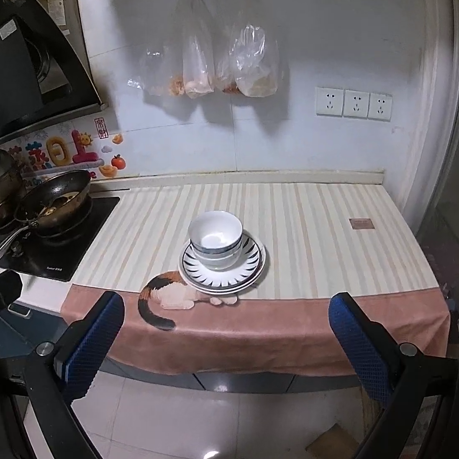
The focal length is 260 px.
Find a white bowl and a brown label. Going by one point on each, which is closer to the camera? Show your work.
White bowl: pixel (216, 232), depth: about 59.9 cm
Brown label: pixel (358, 222), depth: about 70.8 cm
Compare the depths: 59.9 < 70.8
Closer: white bowl
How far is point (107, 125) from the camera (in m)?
0.82
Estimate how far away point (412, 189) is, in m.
0.69
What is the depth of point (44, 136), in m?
0.85
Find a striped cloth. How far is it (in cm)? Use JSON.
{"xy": [316, 253], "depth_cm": 63.7}
